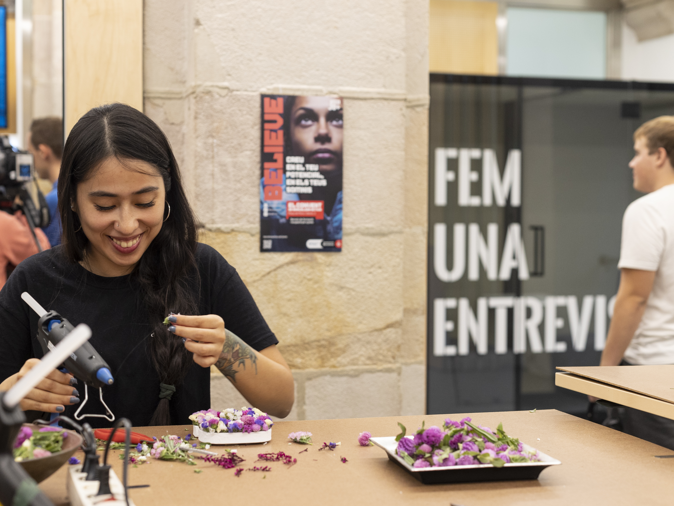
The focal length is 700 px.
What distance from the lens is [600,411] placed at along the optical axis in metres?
4.25

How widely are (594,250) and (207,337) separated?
3.37 meters

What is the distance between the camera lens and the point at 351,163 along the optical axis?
284 cm

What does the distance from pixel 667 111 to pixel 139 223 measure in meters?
3.79

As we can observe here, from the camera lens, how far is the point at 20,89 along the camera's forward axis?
5.31 metres

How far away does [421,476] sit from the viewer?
1.24 m

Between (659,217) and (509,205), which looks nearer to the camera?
(659,217)

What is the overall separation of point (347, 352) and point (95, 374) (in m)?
1.76

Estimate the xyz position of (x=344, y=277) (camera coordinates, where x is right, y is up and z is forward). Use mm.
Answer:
(31, -100, 2849)

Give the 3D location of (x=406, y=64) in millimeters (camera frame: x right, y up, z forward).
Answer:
(293, 794, 2969)

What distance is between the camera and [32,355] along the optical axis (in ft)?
5.66

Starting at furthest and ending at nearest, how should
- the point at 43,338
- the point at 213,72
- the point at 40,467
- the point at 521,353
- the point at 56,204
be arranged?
the point at 521,353
the point at 56,204
the point at 213,72
the point at 43,338
the point at 40,467

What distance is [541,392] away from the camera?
424 centimetres

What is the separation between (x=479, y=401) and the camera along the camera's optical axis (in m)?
4.13

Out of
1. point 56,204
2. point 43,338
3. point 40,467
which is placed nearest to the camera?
point 40,467

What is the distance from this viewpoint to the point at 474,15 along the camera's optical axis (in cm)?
511

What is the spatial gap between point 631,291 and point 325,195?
1.31 metres

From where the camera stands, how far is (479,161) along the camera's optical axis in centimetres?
409

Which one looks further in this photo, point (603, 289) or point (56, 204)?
point (603, 289)

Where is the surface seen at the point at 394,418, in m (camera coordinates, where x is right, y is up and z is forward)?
(0.14, -0.41, 1.74)

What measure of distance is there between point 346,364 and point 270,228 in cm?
63

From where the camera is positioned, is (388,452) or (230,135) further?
(230,135)

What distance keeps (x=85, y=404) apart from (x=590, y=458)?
45.6 inches
